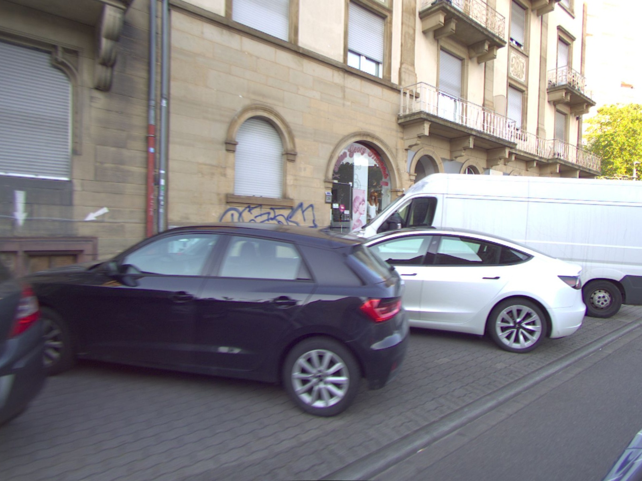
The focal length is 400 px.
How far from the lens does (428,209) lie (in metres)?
7.31

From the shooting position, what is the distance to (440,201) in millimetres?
7293

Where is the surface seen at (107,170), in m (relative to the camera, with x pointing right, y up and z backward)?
(-3.94, 1.24, -7.45)

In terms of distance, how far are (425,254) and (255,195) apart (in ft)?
17.2

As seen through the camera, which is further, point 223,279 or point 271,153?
point 271,153

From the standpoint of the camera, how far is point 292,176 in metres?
9.97

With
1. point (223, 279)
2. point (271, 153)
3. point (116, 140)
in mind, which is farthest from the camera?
point (271, 153)

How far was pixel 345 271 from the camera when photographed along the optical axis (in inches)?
127

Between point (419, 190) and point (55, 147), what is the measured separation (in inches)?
258

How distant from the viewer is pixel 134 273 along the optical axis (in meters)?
3.43

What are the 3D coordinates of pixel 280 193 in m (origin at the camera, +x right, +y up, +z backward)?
(-1.02, 1.15, -10.00)

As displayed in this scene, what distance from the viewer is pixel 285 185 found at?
9.94 m

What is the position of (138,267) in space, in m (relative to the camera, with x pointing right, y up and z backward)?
(-1.62, -0.23, -3.59)

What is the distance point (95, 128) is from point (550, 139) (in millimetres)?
19879

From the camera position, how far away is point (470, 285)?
4.95m

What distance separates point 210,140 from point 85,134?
234 centimetres

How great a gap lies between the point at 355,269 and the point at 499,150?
566 inches

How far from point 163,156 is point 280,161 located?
2905mm

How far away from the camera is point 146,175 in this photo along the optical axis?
786 centimetres

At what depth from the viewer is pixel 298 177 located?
10114mm

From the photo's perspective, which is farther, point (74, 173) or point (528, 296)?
point (74, 173)

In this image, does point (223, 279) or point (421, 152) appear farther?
point (421, 152)

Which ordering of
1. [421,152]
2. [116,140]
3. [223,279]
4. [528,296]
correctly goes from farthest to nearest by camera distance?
[421,152], [116,140], [528,296], [223,279]
